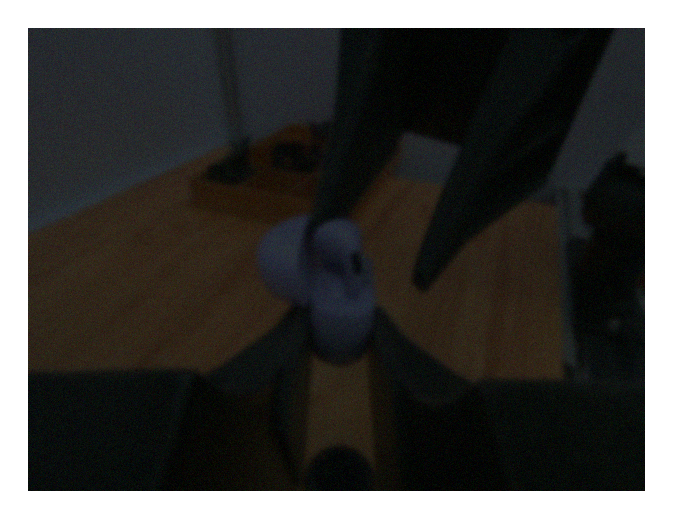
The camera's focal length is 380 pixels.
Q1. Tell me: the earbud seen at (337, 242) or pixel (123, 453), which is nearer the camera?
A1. It looks like pixel (123, 453) is nearer.

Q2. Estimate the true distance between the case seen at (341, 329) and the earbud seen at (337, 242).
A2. About 27 mm, straight-line.

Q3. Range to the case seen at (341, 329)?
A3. Its depth is about 111 mm.

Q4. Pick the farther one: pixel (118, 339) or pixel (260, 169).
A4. I'd go with pixel (260, 169).

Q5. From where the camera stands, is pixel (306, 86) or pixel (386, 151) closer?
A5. Pixel (386, 151), I think.

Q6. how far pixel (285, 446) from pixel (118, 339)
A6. roughly 372 mm

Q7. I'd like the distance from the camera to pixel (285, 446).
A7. That's 77 mm.

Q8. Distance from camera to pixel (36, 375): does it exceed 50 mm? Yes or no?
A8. no

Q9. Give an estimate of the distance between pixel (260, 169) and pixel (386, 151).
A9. Around 518 mm.

